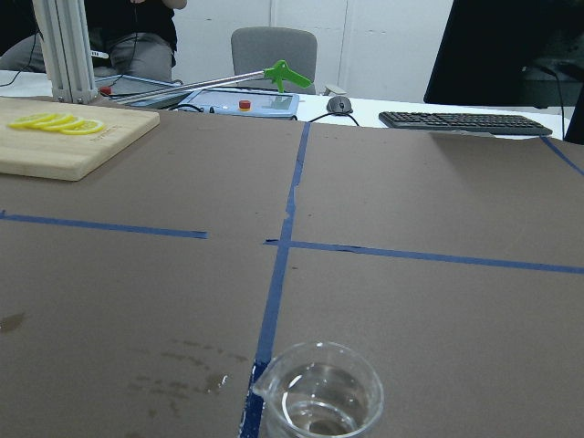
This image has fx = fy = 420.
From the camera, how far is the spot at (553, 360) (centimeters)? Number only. 27.9
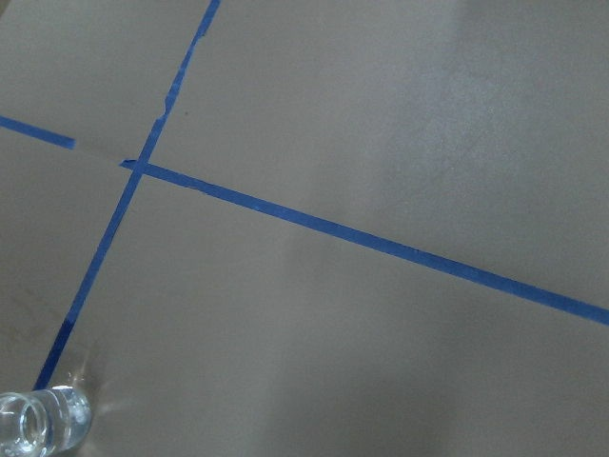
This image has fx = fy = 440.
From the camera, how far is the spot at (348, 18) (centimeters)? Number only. 37.9
